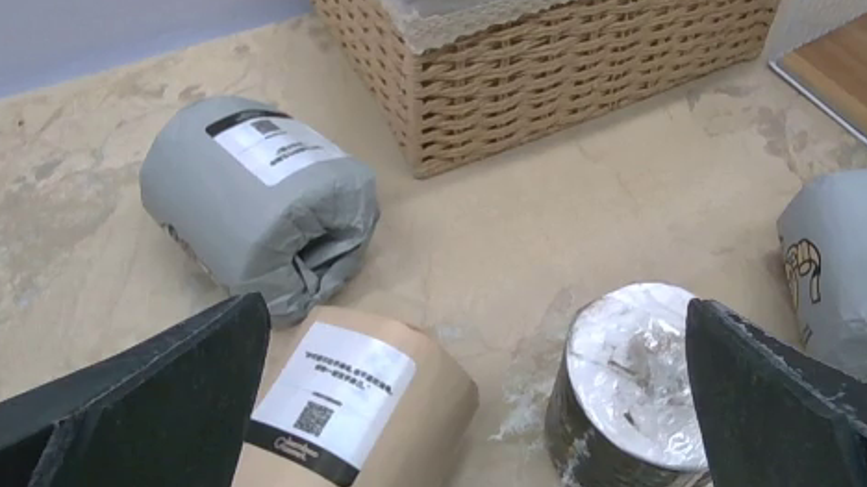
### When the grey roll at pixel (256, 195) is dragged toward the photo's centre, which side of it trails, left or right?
Left.

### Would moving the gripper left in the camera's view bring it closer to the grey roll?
Yes.

